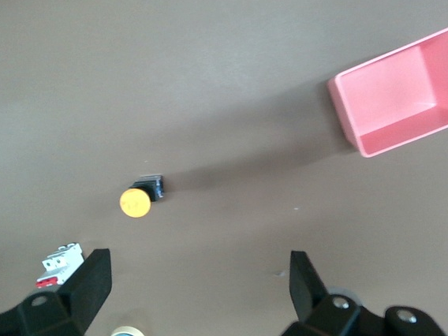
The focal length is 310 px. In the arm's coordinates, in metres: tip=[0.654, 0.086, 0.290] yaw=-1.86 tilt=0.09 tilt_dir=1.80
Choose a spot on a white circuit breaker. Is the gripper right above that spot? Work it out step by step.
White circuit breaker: at (58, 261)
Where the gripper would land: (228, 156)
Error right in the picture ≈ -0.254 m
Error up in the picture ≈ -0.153 m
Picture right, in the arm's axes = (cos(yaw), sin(yaw)) = (cos(-1.86), sin(-1.86)) = (-0.285, -0.958)
Picture up, in the arm's axes = (-sin(yaw), cos(yaw)) = (0.958, -0.285)
Move = error right × picture right + error up × picture up = -0.254 × (-0.285, -0.958) + (-0.153) × (0.958, -0.285) = (-0.074, 0.287) m
Target = tip + move = (0.654, 0.086) + (-0.074, 0.287) = (0.580, 0.373) m
Length of the move = √((-0.074)² + 0.287²) = 0.296 m
Lined up (within 0.02 m)? 0.296 ≥ 0.02, so no
